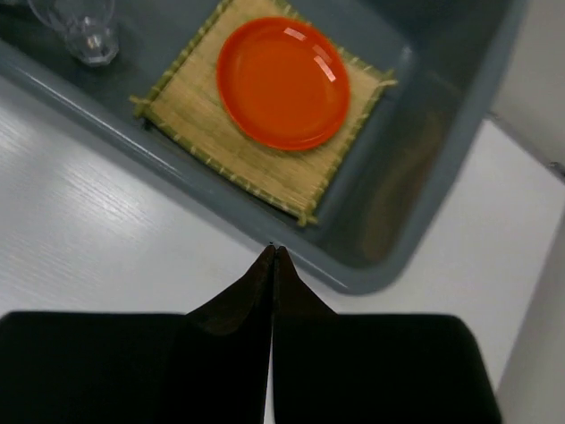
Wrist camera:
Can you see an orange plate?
Yes.
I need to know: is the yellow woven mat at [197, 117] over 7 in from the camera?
Yes.
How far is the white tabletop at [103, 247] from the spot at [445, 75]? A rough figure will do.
About 15 in.
